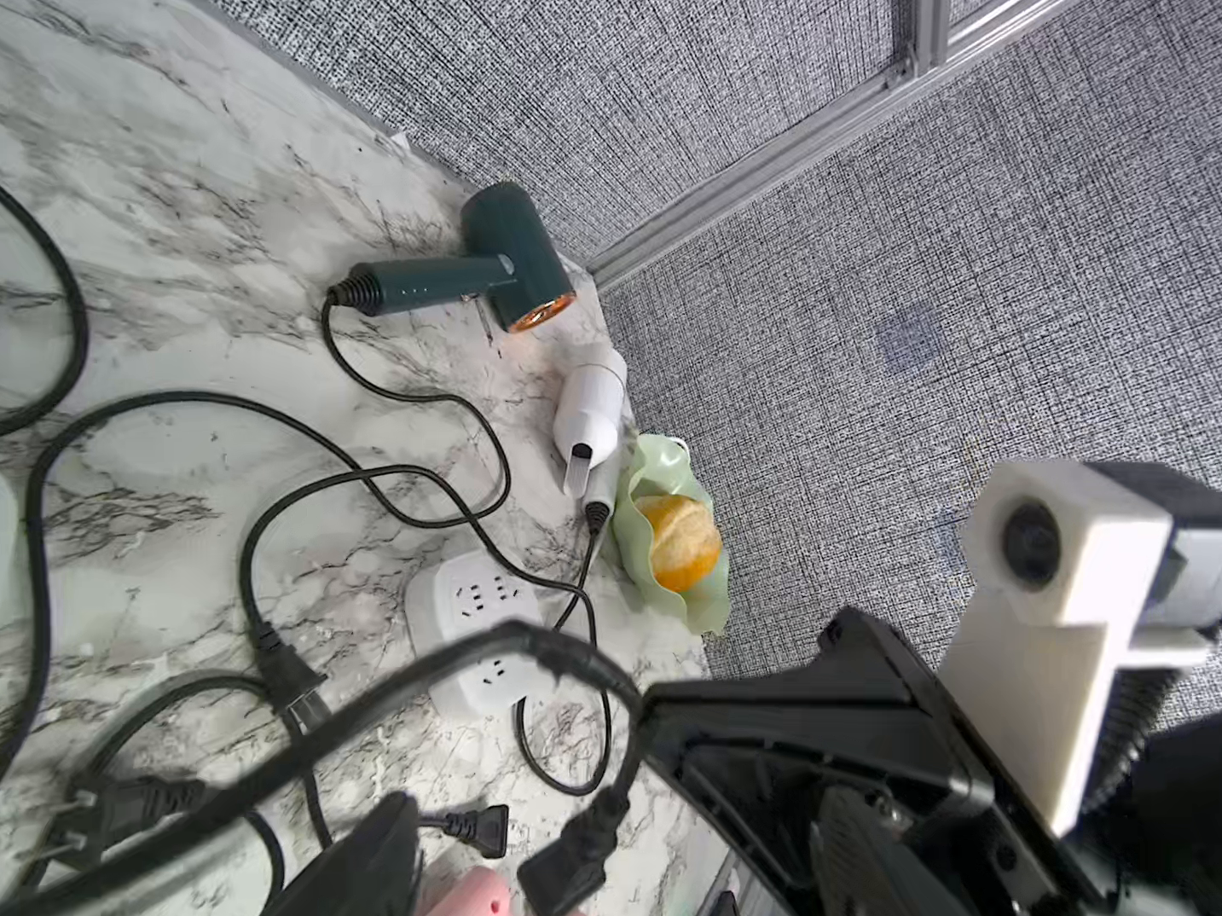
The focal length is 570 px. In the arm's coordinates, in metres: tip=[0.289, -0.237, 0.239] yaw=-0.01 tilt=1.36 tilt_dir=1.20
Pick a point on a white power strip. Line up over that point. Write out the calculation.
White power strip: pixel (464, 594)
Where the gripper would land: (47, 906)
Offset right in the image: about 0.128 m
Offset up in the image: about 0.160 m
Image right, in the arm's axes = (cos(yaw), sin(yaw)) = (cos(-0.01), sin(-0.01)) = (1.000, -0.010)
Image up, in the arm's axes = (-sin(yaw), cos(yaw)) = (0.010, 1.000)
Move = offset right * image right + offset up * image up = 0.128 * (1.000, -0.010) + 0.160 * (0.010, 1.000) = (0.130, 0.159) m
Target = tip + move = (0.289, -0.237) + (0.130, 0.159) = (0.419, -0.078) m
Distance to move = sqrt(0.130^2 + 0.159^2) = 0.205 m
Lined up to begin with (within 0.02 m)? 0.205 >= 0.02, so no
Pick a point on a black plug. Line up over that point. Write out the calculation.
Black plug: pixel (481, 826)
Where the gripper would land: (47, 906)
Offset right in the image: about 0.188 m
Offset up in the image: about 0.051 m
Image right, in the arm's axes = (cos(yaw), sin(yaw)) = (cos(-0.01), sin(-0.01)) = (1.000, -0.010)
Image up, in the arm's axes = (-sin(yaw), cos(yaw)) = (0.010, 1.000)
Move = offset right * image right + offset up * image up = 0.188 * (1.000, -0.010) + 0.051 * (0.010, 1.000) = (0.189, 0.049) m
Target = tip + move = (0.289, -0.237) + (0.189, 0.049) = (0.478, -0.188) m
Distance to move = sqrt(0.189^2 + 0.049^2) = 0.195 m
Lined up to begin with (within 0.02 m)? 0.195 >= 0.02, so no
